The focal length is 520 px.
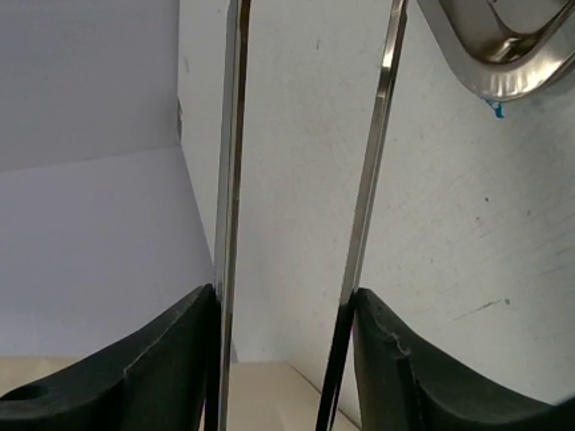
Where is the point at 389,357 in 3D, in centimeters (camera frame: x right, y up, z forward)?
(1.8, -2.5, 9.1)

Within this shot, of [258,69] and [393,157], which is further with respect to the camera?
[258,69]

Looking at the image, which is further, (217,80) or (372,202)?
(217,80)

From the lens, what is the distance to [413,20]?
0.229 metres

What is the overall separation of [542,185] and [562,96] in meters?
0.031

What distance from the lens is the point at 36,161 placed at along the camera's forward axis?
1010 mm

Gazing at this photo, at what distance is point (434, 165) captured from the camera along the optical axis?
0.233m

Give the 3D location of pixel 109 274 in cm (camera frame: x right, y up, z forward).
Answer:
(-33.2, -11.1, 98.2)

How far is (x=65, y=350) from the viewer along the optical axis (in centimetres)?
91.7

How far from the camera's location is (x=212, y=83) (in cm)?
65.8

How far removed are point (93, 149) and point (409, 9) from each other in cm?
91.7

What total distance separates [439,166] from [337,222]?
135 millimetres

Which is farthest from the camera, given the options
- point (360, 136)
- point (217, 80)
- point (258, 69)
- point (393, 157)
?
point (217, 80)

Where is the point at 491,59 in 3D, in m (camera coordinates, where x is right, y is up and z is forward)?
(0.069, 0.053, 0.175)

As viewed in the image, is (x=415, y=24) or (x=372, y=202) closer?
(x=415, y=24)

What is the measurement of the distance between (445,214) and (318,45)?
15.4 centimetres

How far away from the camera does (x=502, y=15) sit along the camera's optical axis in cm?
17.6

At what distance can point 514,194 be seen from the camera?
0.188 metres

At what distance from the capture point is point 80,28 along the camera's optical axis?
0.752 metres

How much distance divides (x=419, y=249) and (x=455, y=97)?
8.1 cm

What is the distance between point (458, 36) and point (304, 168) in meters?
0.218

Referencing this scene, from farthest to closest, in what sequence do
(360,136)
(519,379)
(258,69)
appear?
(258,69) → (360,136) → (519,379)

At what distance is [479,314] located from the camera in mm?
221
